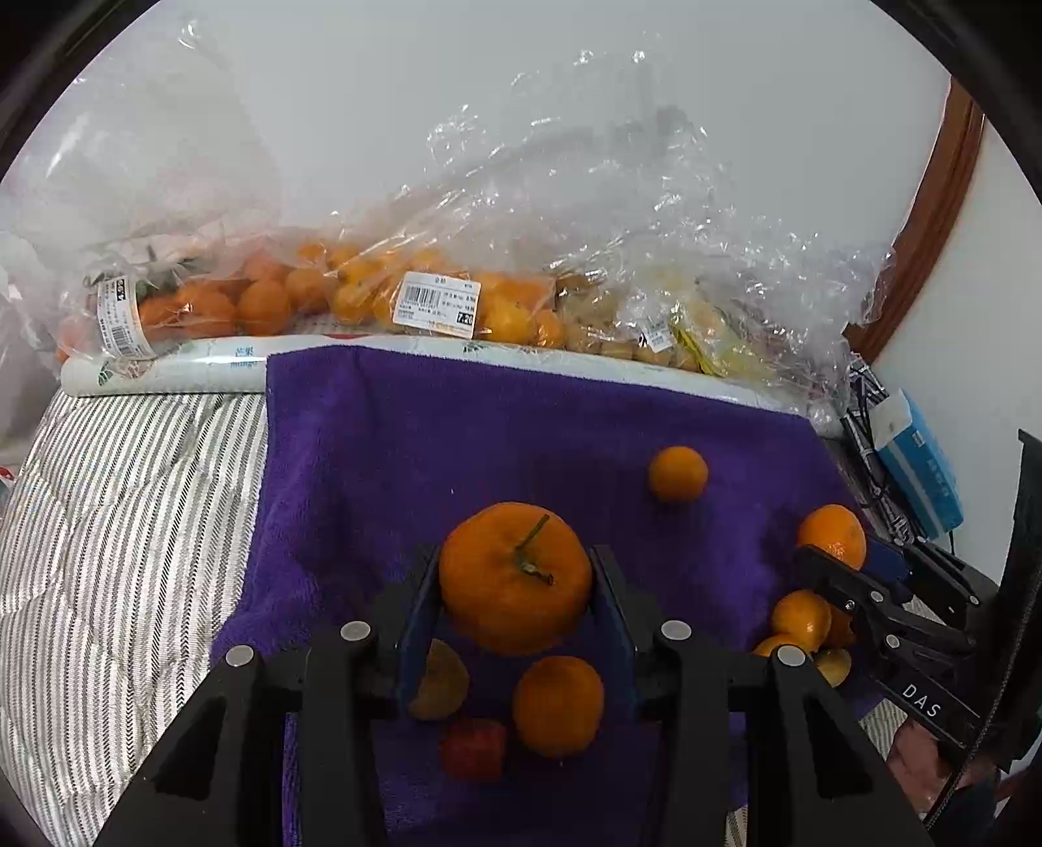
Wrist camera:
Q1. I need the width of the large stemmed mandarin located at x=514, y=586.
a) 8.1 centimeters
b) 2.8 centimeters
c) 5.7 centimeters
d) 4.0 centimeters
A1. d

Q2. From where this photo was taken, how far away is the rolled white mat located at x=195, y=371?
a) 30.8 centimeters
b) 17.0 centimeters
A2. b

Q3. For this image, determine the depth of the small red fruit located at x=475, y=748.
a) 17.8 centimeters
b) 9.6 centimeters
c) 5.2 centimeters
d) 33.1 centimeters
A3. b

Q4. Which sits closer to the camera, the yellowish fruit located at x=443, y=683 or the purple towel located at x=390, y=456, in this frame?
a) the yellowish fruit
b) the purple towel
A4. a

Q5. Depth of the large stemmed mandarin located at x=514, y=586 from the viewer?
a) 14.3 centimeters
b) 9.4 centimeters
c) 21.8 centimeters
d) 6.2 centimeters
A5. b

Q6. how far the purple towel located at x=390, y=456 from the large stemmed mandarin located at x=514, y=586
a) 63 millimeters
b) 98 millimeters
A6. b

